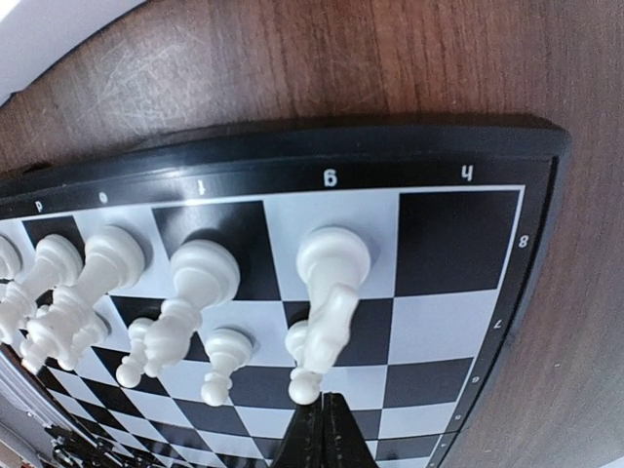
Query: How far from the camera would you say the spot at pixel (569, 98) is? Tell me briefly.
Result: Around 7.1 centimetres.
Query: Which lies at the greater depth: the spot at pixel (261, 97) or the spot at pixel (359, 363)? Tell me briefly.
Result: The spot at pixel (359, 363), by depth.
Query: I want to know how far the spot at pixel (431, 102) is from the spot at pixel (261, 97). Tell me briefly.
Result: Approximately 4.4 centimetres.
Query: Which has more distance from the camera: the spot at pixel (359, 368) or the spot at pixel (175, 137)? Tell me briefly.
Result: It would be the spot at pixel (359, 368).
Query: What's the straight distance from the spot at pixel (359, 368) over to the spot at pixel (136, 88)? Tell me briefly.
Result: 11.3 centimetres or so.
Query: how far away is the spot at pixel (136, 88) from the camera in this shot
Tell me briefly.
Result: 7.9 centimetres or so.
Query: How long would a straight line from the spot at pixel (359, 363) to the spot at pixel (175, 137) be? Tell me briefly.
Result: Estimated: 9.1 centimetres.
